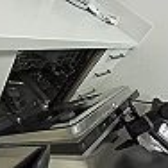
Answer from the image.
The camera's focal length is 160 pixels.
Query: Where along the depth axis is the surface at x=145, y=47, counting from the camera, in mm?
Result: Estimated at 1387mm.
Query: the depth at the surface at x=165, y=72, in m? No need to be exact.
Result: Close to 1.37m.
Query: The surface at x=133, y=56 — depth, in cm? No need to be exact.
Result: About 144cm from the camera.
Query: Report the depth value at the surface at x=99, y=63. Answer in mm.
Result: About 1080mm from the camera.
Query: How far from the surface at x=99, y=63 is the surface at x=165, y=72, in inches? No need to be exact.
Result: I'd say 25in.
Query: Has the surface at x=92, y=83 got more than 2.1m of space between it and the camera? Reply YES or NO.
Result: NO
